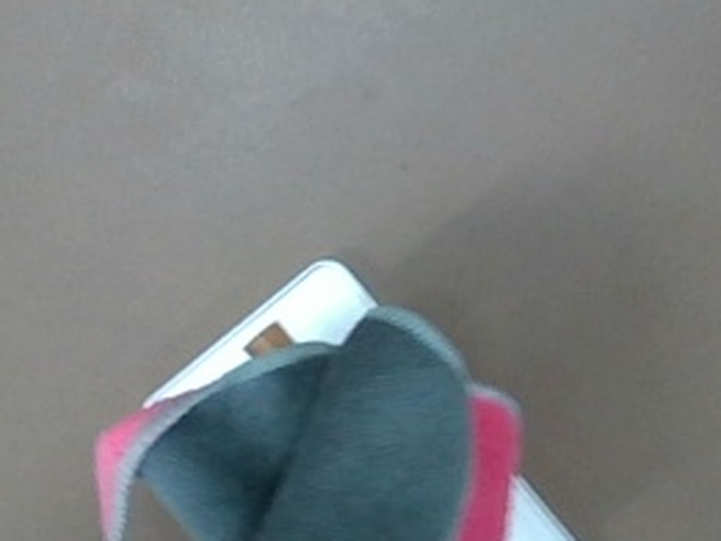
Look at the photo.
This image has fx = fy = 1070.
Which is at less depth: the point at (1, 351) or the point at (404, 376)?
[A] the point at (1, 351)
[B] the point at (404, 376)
B
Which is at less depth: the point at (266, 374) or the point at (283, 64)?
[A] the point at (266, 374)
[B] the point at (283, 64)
A
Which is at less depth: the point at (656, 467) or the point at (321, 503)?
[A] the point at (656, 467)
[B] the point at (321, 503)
B
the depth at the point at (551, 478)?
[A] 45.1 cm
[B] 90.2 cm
A
